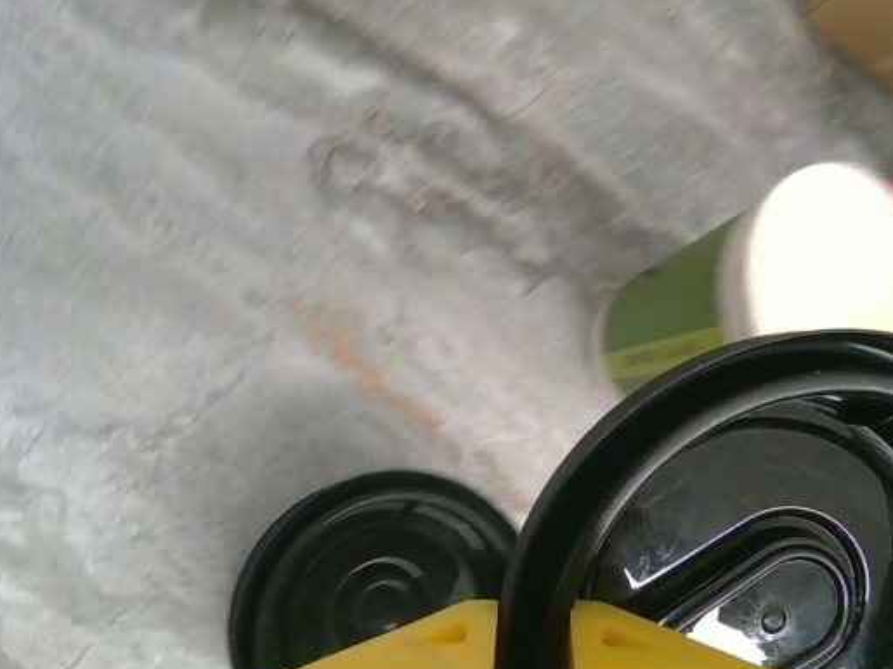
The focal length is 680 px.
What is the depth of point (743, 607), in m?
0.112
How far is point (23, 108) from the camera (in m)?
0.212
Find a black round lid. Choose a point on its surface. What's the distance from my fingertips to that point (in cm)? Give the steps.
Where the fingertips would meet: pixel (533, 640), depth ≈ 9.3 cm
Black round lid: pixel (382, 548), depth ≈ 20.4 cm
Forward = object depth − fingertip depth = 20.4 − 9.3 = 11.1 cm
Right of the fingertips ≈ -4.4 cm
Down from the fingertips ≈ 1.4 cm
Total distance = √(forward² + right² + down²) = √(11.1² + (-4.4)² + 1.4²) = 12.0 cm
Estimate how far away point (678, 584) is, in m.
0.108
